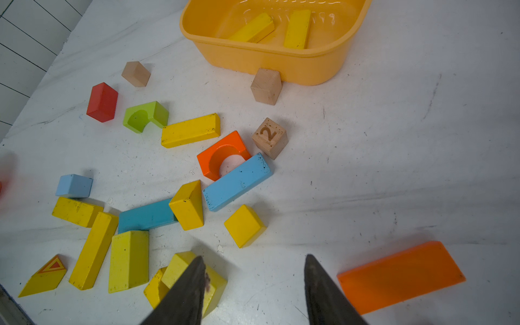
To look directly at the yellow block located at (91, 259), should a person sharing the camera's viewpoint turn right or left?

Left.

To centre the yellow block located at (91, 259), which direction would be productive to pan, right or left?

Left.

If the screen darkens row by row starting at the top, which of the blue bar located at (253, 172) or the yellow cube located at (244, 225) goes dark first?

The blue bar.

